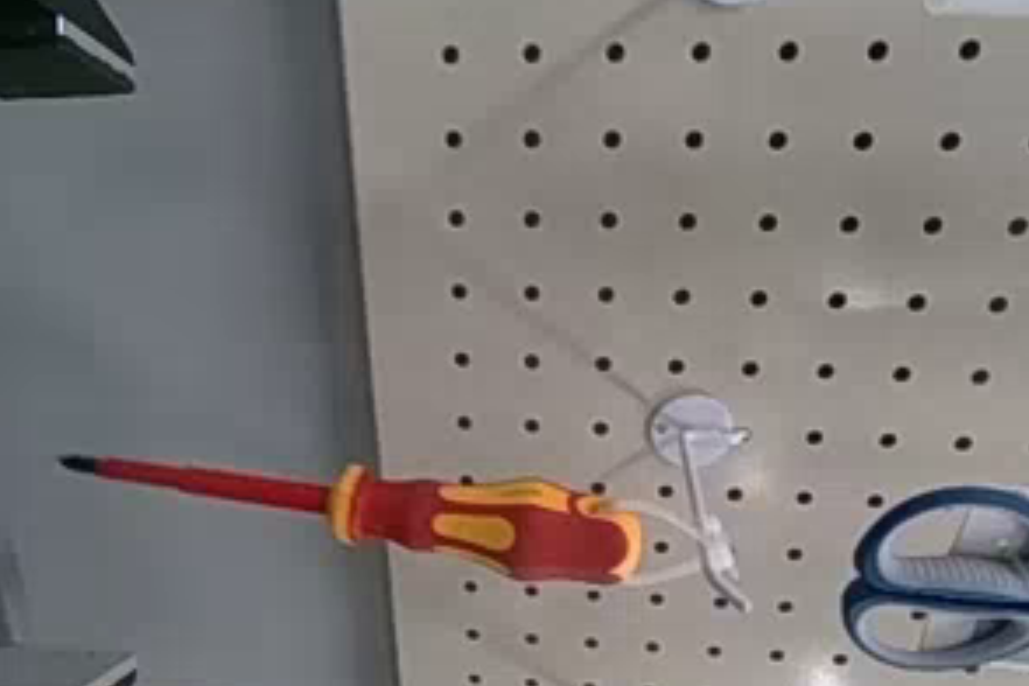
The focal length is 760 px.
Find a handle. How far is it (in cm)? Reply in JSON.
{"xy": [533, 530], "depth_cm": 23.4}
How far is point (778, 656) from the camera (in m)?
0.354
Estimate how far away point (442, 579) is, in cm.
35.9
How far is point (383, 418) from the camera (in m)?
0.328
